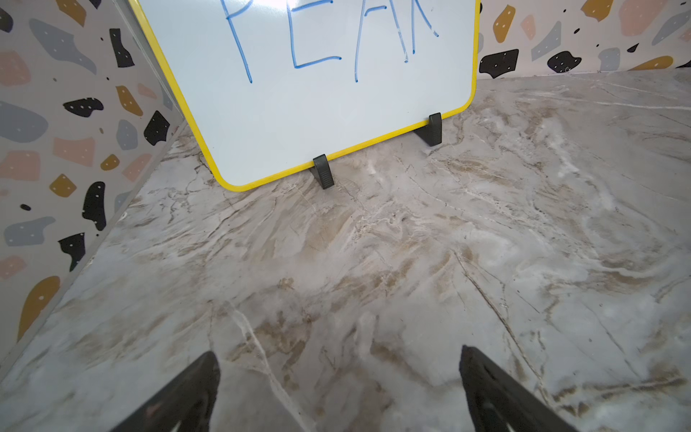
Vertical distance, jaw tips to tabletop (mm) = 72
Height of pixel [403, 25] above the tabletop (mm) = 101
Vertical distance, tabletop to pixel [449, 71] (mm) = 58
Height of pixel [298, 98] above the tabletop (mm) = 72
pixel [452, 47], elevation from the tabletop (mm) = 77
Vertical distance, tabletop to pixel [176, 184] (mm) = 0
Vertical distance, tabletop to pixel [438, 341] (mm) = 0
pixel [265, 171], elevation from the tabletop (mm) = 26
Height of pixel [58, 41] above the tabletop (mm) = 108
